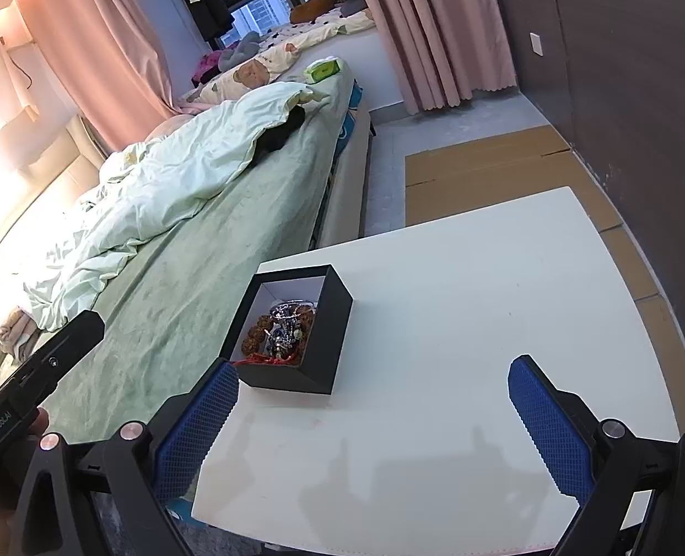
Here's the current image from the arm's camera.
1. Which one is more distant from the lens: the bed at 195,254 or the black box at 297,331?
It's the bed.
2. Which one is more distant from the lens: the surface at 384,478 or the table at 481,325?
It's the table at 481,325.
3. Which one is more distant from the lens: the surface at 438,176 or the surface at 583,150?
It's the surface at 438,176.
